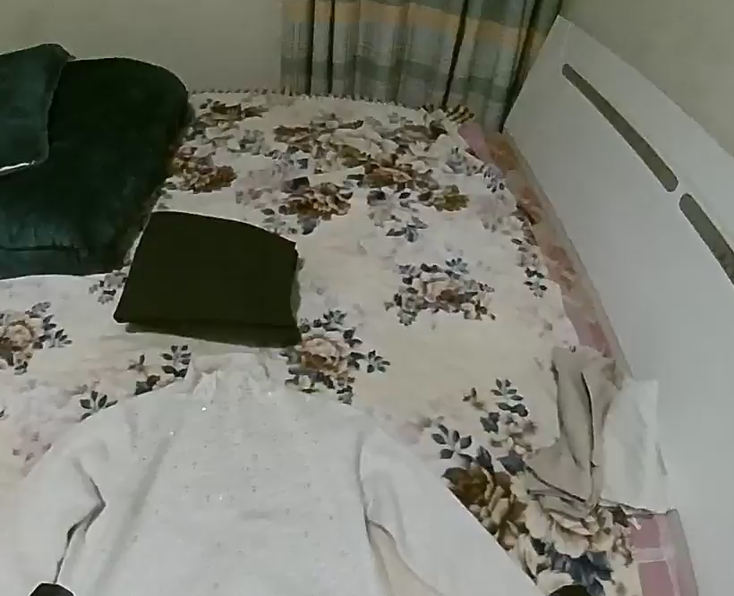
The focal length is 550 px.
Query: Give me the range from the camera to point (447, 504). No need to be exact.
Result: Around 75 centimetres.
Query: Check the photo: how much farther is point (215, 100) than point (334, 255)? No need to be exact.
Result: Point (215, 100) sits 45 centimetres further back.
Query: Point (113, 243) is how far from the camera? No need to be exact.
Result: Around 102 centimetres.
Query: Say the depth of point (722, 567). No need to be exact.
Result: Roughly 67 centimetres.
Query: please estimate depth for point (599, 410)
No need to be exact.
Result: Maybe 85 centimetres.
Query: Where along the depth axis is point (143, 291), counting from the camera? No need to be exact.
Result: Point (143, 291) sits about 91 centimetres away.
